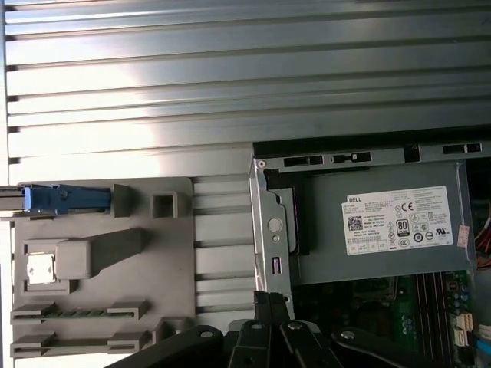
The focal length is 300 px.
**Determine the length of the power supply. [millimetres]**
120

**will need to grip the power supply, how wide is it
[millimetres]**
78

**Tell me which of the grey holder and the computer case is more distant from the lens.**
grey holder

